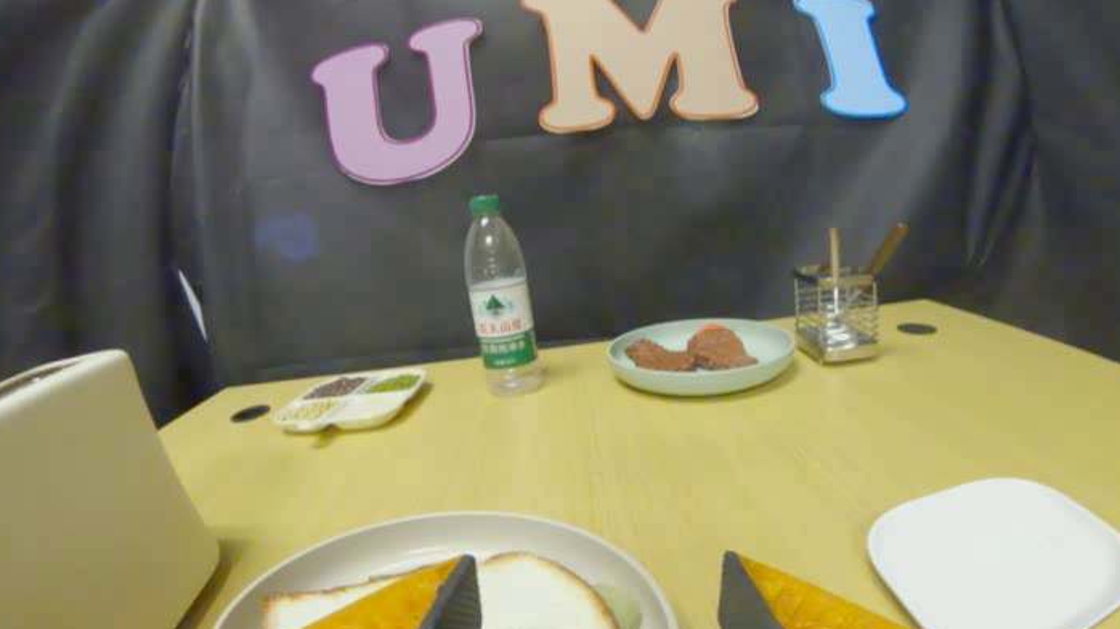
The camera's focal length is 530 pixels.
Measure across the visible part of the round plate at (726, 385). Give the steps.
True size ~ 21.1 cm
Edges: (610, 361), (791, 353)
Size in pixels = sqrt((791 - 610)**2 + (361 - 353)**2) = 181 px
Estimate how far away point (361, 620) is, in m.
0.10
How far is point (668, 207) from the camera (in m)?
0.81
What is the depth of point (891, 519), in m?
0.26
